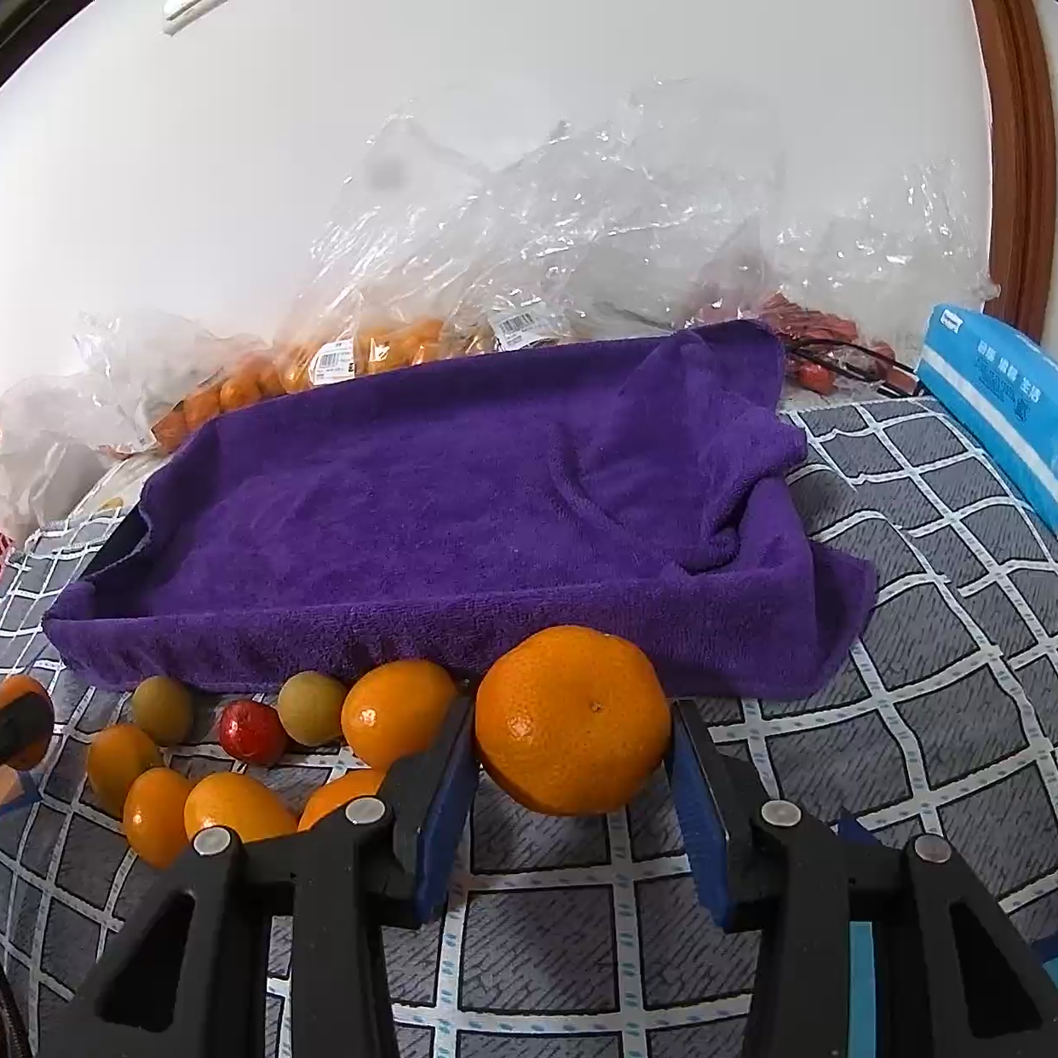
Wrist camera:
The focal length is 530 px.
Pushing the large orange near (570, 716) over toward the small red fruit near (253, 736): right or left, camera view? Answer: left
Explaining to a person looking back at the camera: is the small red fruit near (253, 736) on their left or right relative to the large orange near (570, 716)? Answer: right
